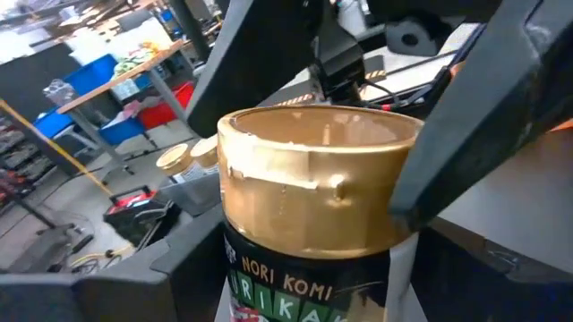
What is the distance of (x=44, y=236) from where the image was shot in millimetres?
2755

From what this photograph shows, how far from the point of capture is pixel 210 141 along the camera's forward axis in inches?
18.04

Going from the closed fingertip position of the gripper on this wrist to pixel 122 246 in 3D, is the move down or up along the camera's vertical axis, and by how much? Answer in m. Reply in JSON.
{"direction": "down", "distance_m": 0.633}

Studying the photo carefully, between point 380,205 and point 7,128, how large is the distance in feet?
17.87

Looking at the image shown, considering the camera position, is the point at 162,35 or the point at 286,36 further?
the point at 162,35

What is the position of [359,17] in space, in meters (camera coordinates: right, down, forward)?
(0.209, -0.436, 0.859)

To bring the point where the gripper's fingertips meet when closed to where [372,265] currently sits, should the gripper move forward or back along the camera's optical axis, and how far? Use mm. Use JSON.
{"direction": "back", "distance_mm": 41}

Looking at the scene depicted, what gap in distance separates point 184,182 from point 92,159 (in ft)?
15.03

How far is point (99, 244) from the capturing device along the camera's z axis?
2.45 meters

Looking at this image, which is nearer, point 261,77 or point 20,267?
point 261,77

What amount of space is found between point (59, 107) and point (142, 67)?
112.9 cm

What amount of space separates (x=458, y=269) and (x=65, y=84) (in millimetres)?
3593

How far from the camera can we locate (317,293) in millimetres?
69

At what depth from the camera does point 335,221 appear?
0.203ft

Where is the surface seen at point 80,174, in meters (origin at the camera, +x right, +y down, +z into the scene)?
(-3.103, 0.167, 4.266)

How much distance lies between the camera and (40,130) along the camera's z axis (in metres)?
3.03

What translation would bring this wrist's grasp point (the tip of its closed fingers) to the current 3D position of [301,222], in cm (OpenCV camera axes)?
(-0.7, -0.6, -4.7)

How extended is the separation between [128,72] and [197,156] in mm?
2574

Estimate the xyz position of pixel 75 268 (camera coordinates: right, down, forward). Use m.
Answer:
(-1.714, 0.845, 2.303)

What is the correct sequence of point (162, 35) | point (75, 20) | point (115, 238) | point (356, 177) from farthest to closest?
1. point (75, 20)
2. point (162, 35)
3. point (115, 238)
4. point (356, 177)

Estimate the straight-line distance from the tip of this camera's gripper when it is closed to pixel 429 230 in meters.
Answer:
0.04

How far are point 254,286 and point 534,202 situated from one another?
0.33 metres

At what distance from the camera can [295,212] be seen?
0.06m

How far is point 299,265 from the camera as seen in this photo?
0.07 meters

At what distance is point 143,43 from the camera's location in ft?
8.71

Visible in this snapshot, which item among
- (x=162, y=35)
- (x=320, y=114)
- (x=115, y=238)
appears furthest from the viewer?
(x=162, y=35)

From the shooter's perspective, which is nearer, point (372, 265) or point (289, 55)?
point (372, 265)
